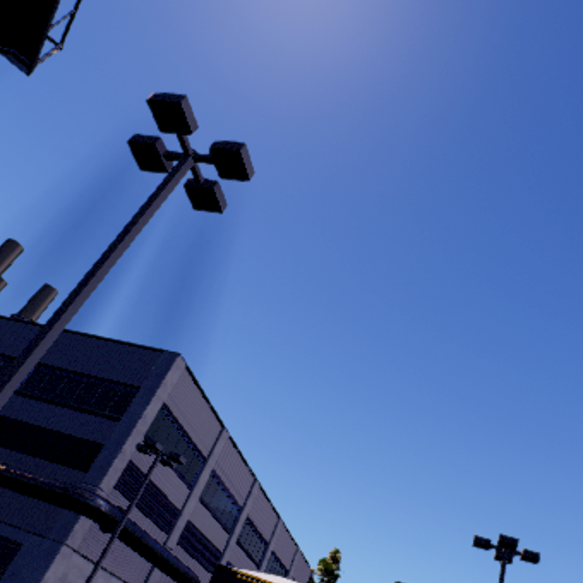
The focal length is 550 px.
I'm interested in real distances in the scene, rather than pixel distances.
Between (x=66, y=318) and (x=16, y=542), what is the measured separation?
20872 mm

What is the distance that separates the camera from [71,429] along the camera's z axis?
27.8 metres

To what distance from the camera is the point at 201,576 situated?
116ft

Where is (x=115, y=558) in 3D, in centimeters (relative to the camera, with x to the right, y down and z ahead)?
(-843, 1307, 2719)

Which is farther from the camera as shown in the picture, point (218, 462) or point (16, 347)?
point (218, 462)

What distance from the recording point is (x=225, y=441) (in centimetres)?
3537

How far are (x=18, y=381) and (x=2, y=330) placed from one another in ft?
95.6

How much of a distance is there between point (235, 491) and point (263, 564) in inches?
415

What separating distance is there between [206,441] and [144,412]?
7.34 meters

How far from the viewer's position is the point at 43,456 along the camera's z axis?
2705 centimetres

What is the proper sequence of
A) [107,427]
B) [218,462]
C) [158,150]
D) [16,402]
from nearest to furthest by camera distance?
[158,150] < [107,427] < [16,402] < [218,462]

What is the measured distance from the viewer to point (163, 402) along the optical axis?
29.0 metres

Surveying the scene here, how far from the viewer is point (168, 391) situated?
2895 cm

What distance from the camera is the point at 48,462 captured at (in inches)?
1055

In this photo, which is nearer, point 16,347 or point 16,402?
point 16,402

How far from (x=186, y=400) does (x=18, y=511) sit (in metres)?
9.25

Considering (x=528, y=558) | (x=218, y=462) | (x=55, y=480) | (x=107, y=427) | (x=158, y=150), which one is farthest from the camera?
(x=218, y=462)

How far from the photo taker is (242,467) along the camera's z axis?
127 ft

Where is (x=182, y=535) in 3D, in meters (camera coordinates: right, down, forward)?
(-6.27, 14.50, 32.59)

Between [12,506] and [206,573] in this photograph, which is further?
[206,573]

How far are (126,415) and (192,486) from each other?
803 centimetres

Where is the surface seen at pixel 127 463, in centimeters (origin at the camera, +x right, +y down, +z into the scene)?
(-776, 839, 2704)

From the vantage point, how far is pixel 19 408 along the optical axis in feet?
96.4
